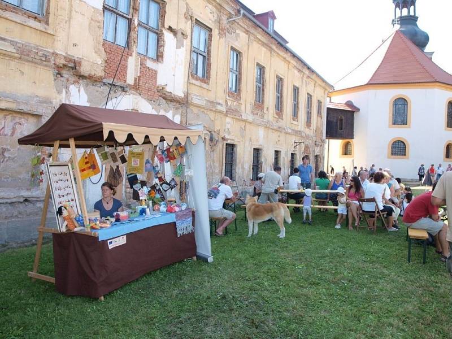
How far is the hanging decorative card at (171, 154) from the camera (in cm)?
628.9
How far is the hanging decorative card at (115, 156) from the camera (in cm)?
602.0
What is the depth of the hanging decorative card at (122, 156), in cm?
608.2
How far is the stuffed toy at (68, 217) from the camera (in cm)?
452.3
